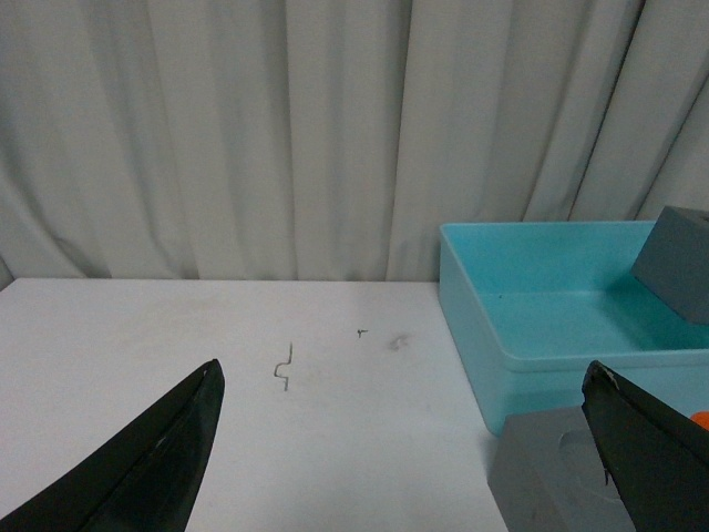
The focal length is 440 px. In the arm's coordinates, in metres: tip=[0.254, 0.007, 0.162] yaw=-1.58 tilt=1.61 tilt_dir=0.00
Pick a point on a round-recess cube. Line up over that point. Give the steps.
Round-recess cube: pixel (548, 476)
Going straight down, the gripper lands: below the image
Gap right in the image: about 0.117 m
Gap up in the image: about 0.101 m
Image right, in the arm's axes = (cos(yaw), sin(yaw)) = (cos(-1.58), sin(-1.58)) = (-0.009, -1.000)
Image up, in the arm's axes = (-sin(yaw), cos(yaw)) = (1.000, -0.009)
Move = gap right * image right + gap up * image up = 0.117 * (-0.009, -1.000) + 0.101 * (1.000, -0.009) = (0.100, -0.118) m
New position = tip + move = (0.254, 0.007) + (0.100, -0.118) = (0.354, -0.111) m
Length of the move = sqrt(0.100^2 + (-0.118)^2) = 0.155 m
Lined up already (within 0.02 m)? 0.155 >= 0.02, so no
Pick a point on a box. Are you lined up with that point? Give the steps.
Box: pixel (478, 334)
Going straight down, the gripper lands: below the image
Gap right in the image: about 0.110 m
Gap up in the image: about 0.251 m
Image right, in the arm's axes = (cos(yaw), sin(yaw)) = (cos(-1.58), sin(-1.58)) = (-0.009, -1.000)
Image up, in the arm's axes = (-sin(yaw), cos(yaw)) = (1.000, -0.009)
Move = gap right * image right + gap up * image up = 0.110 * (-0.009, -1.000) + 0.251 * (1.000, -0.009) = (0.250, -0.112) m
New position = tip + move = (0.254, 0.007) + (0.250, -0.112) = (0.504, -0.105) m
Length of the move = sqrt(0.250^2 + (-0.112)^2) = 0.274 m
Lined up (within 0.02 m)? 0.274 >= 0.02, so no
